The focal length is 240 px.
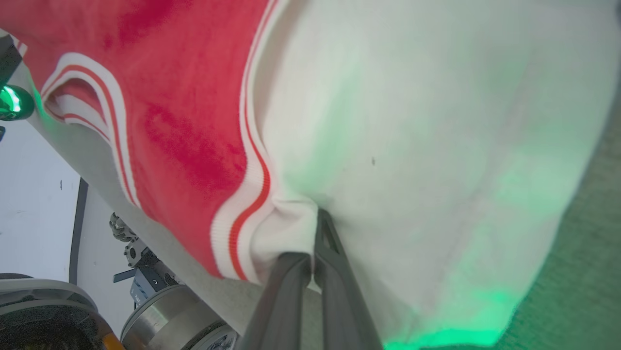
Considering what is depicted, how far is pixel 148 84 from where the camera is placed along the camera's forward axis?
0.139 metres

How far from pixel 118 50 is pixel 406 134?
184 millimetres

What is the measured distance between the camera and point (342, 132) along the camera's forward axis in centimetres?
8.9

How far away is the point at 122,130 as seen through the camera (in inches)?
5.63

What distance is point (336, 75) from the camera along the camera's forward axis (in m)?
0.089

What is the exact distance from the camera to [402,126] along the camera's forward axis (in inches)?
3.49

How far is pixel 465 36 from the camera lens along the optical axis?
78 mm

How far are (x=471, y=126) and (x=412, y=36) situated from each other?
0.038m

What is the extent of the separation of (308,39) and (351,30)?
17 millimetres

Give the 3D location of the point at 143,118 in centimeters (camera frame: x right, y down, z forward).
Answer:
(-9.8, -4.4, 13.8)

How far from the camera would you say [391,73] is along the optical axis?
8.8cm

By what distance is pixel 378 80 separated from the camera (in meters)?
0.088

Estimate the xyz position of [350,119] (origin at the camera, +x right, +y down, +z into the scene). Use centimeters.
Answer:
(1.4, -2.7, 8.9)

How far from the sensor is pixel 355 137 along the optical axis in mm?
89

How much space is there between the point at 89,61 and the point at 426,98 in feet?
0.714

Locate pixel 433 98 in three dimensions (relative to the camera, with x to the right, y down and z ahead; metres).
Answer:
(0.045, -0.035, 0.087)

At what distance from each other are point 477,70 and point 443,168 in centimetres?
3.5
